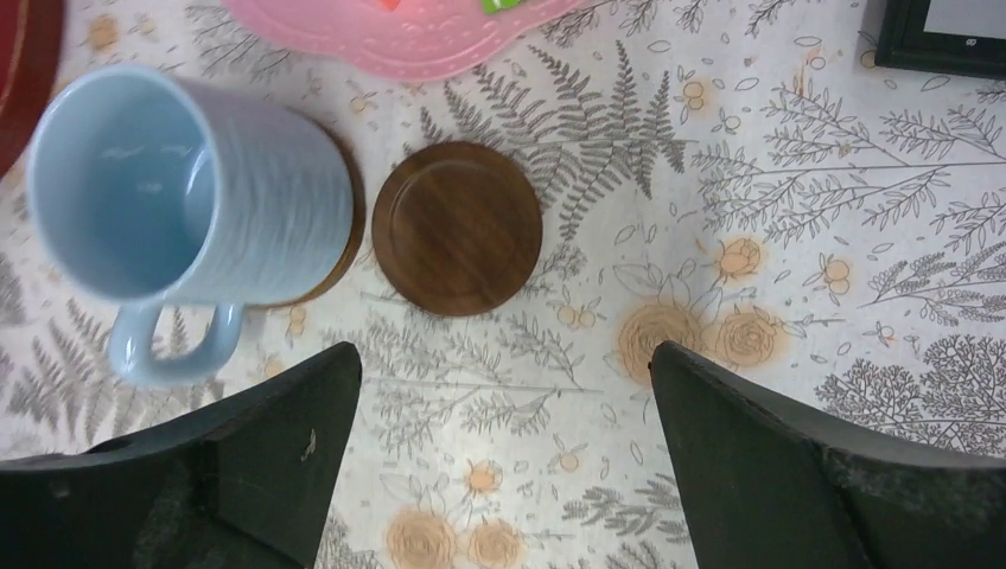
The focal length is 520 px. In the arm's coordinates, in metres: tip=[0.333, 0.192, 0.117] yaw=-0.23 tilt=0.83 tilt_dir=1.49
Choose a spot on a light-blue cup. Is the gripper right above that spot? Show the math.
Light-blue cup: at (190, 195)
Going straight down, the gripper lands at: (544, 312)
Offset right in the picture: about -0.185 m
Offset up in the picture: about 0.061 m
Picture right, in the arm's axes = (cos(yaw), sin(yaw)) = (cos(-0.23), sin(-0.23)) = (0.974, -0.228)
Picture up, in the arm's axes = (-sin(yaw), cos(yaw)) = (0.228, 0.974)
Move = offset right * picture right + offset up * picture up = -0.185 * (0.974, -0.228) + 0.061 * (0.228, 0.974) = (-0.166, 0.102) m
New position = tip + move = (0.333, 0.192) + (-0.166, 0.102) = (0.167, 0.294) m
Length of the move = sqrt((-0.166)^2 + 0.102^2) = 0.195 m
Lined up (within 0.02 m)? 0.195 >= 0.02, so no
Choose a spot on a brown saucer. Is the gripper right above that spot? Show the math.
Brown saucer: at (456, 230)
Going straight down, the gripper lands at: (544, 312)
Offset right in the picture: about -0.045 m
Offset up in the picture: about 0.042 m
Picture right, in the arm's axes = (cos(yaw), sin(yaw)) = (cos(-0.23), sin(-0.23)) = (0.974, -0.228)
Picture up, in the arm's axes = (-sin(yaw), cos(yaw)) = (0.228, 0.974)
Move = offset right * picture right + offset up * picture up = -0.045 * (0.974, -0.228) + 0.042 * (0.228, 0.974) = (-0.034, 0.051) m
New position = tip + move = (0.333, 0.192) + (-0.034, 0.051) = (0.299, 0.243) m
Length of the move = sqrt((-0.034)^2 + 0.051^2) = 0.061 m
Lined up (within 0.02 m)? 0.061 >= 0.02, so no
